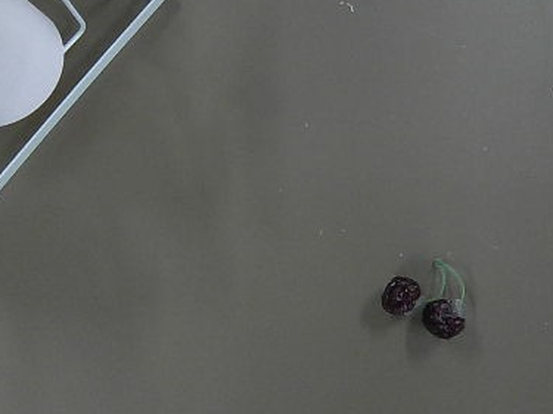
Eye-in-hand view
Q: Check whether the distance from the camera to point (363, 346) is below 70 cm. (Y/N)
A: Y
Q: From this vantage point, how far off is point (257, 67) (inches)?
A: 18.4
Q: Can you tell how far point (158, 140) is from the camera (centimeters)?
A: 45.7
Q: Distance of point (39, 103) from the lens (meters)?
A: 0.369
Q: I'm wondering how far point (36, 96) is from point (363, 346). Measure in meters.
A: 0.250
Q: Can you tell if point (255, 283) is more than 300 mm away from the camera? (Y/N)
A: Y
